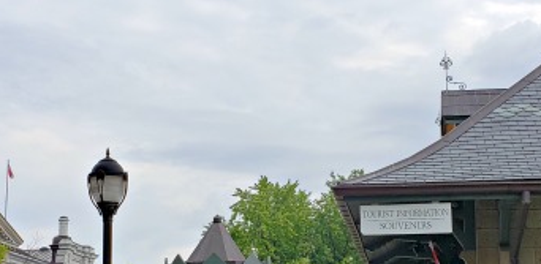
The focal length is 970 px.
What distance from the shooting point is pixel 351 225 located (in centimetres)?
1518

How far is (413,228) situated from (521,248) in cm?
177

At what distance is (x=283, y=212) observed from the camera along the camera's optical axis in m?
59.0

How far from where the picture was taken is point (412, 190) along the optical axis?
1270 cm

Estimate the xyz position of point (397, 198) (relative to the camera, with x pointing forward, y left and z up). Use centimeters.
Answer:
(1298, -171, -89)

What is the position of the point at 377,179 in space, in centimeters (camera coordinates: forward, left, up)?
(1304, -144, -64)

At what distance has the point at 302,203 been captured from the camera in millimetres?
61695

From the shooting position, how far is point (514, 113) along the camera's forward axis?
14690mm

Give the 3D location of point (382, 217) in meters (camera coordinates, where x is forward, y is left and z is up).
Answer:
(12.79, -1.47, -1.13)

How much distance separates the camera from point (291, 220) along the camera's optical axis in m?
59.0

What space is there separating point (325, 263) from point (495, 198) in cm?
5314

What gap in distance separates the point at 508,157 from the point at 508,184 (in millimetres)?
983

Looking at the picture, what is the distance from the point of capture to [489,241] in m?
13.4

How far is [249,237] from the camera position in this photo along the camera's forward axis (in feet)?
189

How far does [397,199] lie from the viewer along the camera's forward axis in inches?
513
